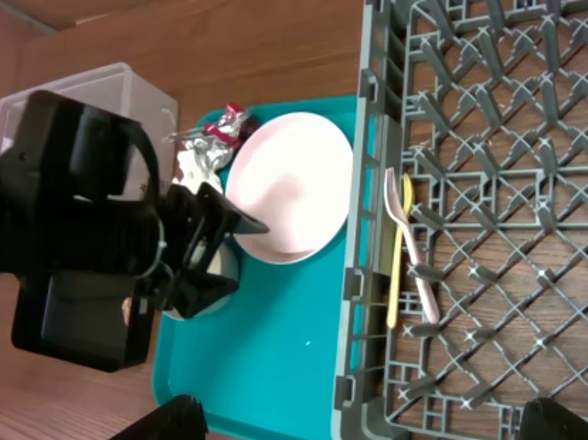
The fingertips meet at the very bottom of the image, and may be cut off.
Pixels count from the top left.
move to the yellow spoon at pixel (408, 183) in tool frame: Right by 5 cm, then down by 6 cm, then forward by 39 cm
